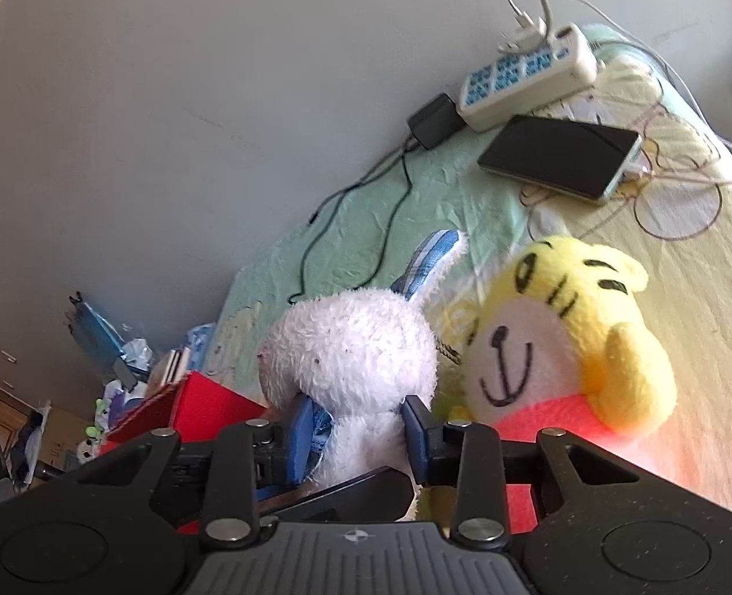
Does the spot at pixel 89,301 appear deeper in the image than the spot at pixel 110,245?
Yes.
Please report the distance between the lens and the phone. [m] Roughly is fine.
Around 0.35 m.
Is a red box visible?
Yes.
how far apart the spot at pixel 314,21 and the spot at pixel 540,73
[m] Roughly is fine.
Around 0.27 m.
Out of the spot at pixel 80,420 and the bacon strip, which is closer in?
This image doesn't seem to have a bacon strip in it.
